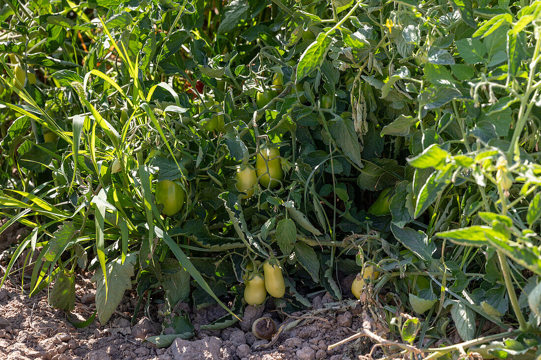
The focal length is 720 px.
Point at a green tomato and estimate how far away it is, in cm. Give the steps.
Position in the image: (272, 167)
Edge pixels: (267, 148), (271, 188)
Size in pixels = sqrt((271 - 267)^2 + (188 - 148)^2) = 40 px
Physical size ≈ 6.8 cm
Depth = focal length * physical size / size in pixels = 720 * 6.8 / 40 = 122.4 cm
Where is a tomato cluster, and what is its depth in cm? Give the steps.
Position in the image: (264, 283)
Edge pixels: (245, 300), (281, 268)
Size in pixels = sqrt((281 - 245)^2 + (300 - 268)^2) = 48 px
Physical size ≈ 7.9 cm
Depth = focal length * physical size / size in pixels = 720 * 7.9 / 48 = 118.5 cm
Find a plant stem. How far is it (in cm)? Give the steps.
Position in the image: (512, 290)
Edge pixels: (498, 250), (524, 329)
Size in pixels = sqrt((524 - 498)^2 + (329 - 250)^2) = 83 px
Physical size ≈ 11.1 cm
Depth = focal length * physical size / size in pixels = 720 * 11.1 / 83 = 96.3 cm
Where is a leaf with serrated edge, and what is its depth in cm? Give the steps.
Position in the image: (114, 285)
Edge pixels: (99, 321), (130, 253)
Size in pixels = sqrt((130 - 99)^2 + (321 - 253)^2) = 75 px
Physical size ≈ 12.0 cm
Depth = focal length * physical size / size in pixels = 720 * 12.0 / 75 = 115.2 cm
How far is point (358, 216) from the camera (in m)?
1.266
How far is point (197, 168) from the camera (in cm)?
123.1
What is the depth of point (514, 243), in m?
0.873
